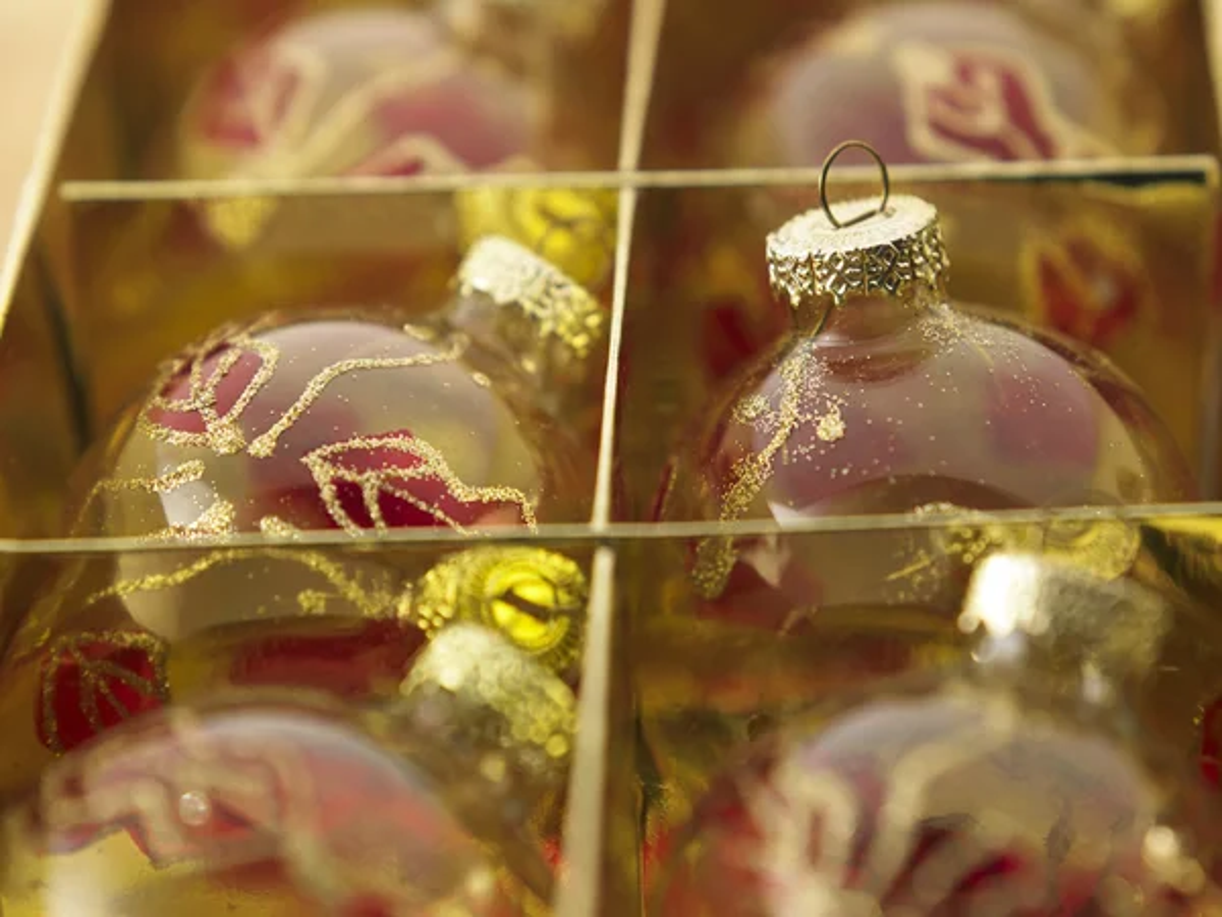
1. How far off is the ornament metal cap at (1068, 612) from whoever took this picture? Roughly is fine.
0.31 m.
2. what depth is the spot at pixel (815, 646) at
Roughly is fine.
0.31 m.
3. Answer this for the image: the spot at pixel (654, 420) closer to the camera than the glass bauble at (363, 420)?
No.
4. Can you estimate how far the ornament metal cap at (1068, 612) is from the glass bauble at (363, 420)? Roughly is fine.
0.08 m.
